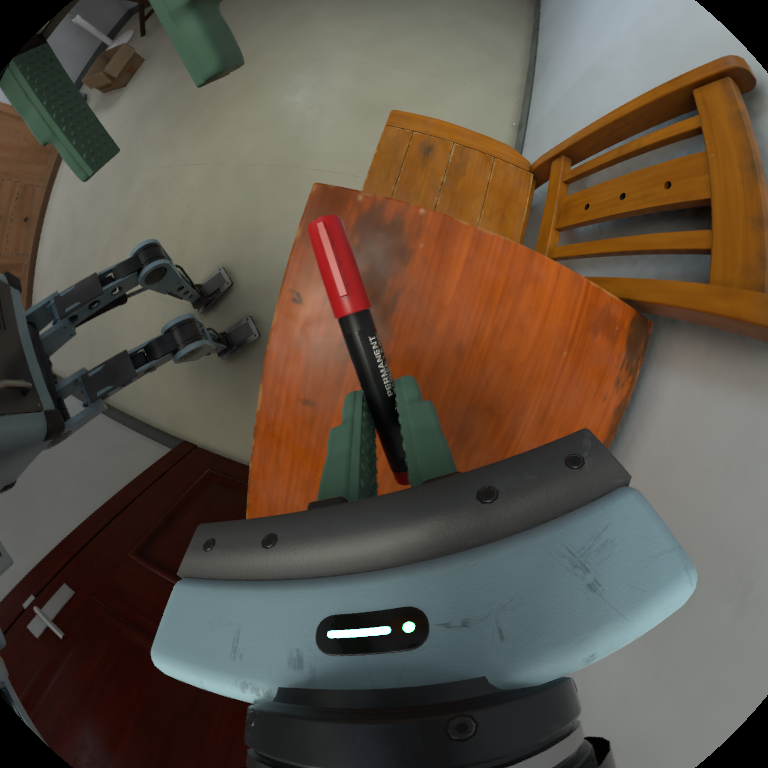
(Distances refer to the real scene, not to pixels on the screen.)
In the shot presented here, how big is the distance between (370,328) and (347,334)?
0.035ft

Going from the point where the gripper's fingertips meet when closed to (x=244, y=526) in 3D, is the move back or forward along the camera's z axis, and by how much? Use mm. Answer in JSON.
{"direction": "back", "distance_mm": 86}

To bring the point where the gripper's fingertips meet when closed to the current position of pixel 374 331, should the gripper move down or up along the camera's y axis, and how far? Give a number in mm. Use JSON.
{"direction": "up", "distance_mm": 32}

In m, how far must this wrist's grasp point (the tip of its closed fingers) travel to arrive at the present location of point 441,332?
0.113

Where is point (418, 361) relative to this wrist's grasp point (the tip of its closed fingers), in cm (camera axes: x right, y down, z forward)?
(2.9, -2.7, 9.5)

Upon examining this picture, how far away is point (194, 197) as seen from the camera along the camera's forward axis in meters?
0.873

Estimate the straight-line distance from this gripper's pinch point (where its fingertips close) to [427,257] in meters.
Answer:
0.137

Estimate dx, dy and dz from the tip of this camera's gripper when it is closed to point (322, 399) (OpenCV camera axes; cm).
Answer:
(-5.4, 0.5, 10.4)

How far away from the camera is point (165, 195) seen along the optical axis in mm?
860

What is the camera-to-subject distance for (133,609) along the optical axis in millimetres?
382

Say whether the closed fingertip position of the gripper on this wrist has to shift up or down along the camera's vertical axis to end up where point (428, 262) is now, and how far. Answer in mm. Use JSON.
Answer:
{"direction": "up", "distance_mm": 107}

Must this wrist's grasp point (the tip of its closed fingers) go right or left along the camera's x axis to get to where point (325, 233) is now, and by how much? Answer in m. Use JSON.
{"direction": "left", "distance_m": 0.025}

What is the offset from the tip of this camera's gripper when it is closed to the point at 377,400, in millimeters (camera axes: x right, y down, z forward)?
(-3, -1, -14)

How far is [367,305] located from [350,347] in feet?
0.067

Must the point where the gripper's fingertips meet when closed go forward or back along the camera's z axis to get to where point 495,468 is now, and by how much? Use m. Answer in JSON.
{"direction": "back", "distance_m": 0.092}

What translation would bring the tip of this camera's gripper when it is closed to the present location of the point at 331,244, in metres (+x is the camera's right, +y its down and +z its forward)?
(-0.023, -0.068, -0.036)

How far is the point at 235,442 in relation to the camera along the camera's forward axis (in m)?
1.132

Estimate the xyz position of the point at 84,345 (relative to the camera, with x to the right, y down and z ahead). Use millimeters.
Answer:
(-1636, -210, 1028)

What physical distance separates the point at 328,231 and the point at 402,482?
0.128m

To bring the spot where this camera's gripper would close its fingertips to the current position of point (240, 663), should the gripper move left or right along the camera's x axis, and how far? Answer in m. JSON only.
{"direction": "left", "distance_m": 0.026}
